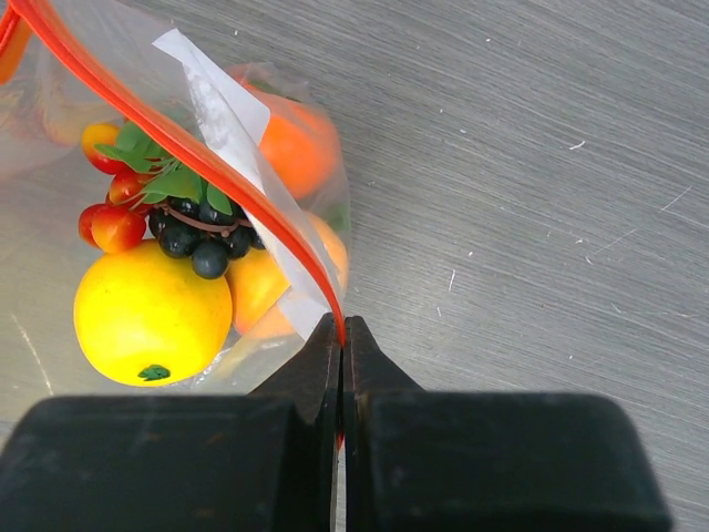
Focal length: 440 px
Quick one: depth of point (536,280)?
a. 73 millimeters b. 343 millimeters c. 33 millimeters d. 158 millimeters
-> b
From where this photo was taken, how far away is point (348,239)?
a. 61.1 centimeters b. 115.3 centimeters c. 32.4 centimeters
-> c
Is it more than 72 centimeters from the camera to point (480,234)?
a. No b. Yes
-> a
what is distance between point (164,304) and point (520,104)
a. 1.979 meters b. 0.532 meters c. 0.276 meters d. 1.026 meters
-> c
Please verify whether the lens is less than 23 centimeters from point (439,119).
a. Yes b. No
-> b
